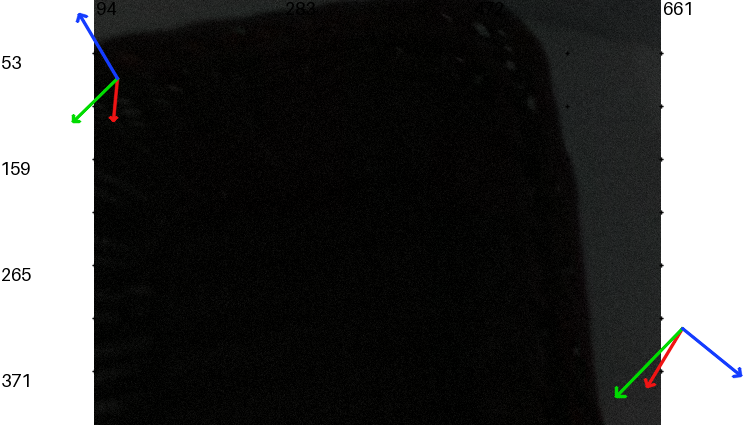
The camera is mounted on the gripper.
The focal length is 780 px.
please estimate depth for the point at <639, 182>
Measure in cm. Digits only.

32.0

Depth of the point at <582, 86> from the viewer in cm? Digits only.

33.6

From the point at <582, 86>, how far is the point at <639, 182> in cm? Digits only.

4.8

